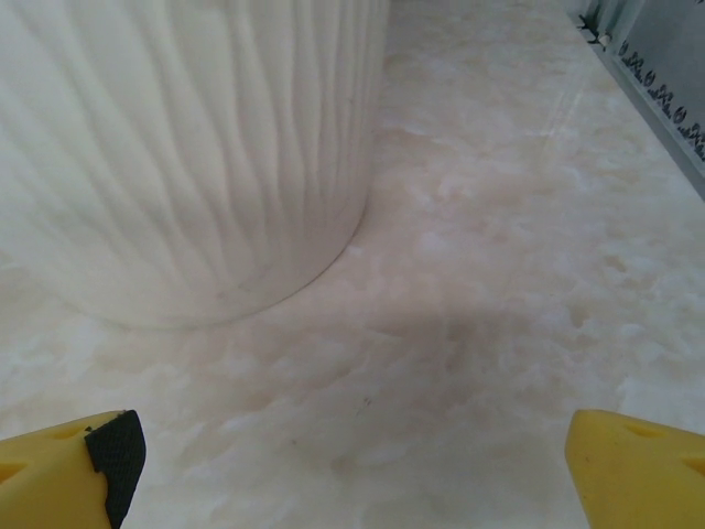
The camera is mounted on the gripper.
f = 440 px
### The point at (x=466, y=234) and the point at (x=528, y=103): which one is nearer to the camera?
The point at (x=466, y=234).

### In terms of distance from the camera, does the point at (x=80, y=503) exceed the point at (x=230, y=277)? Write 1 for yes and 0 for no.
0

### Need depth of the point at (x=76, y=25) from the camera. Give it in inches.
About 3.8 inches.

